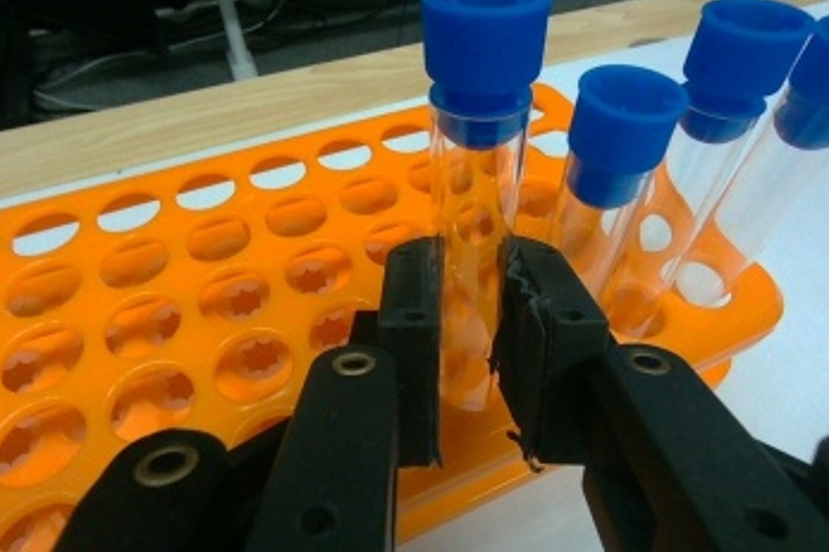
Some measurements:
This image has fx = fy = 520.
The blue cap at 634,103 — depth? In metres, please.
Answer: 0.077
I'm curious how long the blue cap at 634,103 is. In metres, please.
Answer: 0.022
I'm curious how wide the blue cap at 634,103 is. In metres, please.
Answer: 0.014
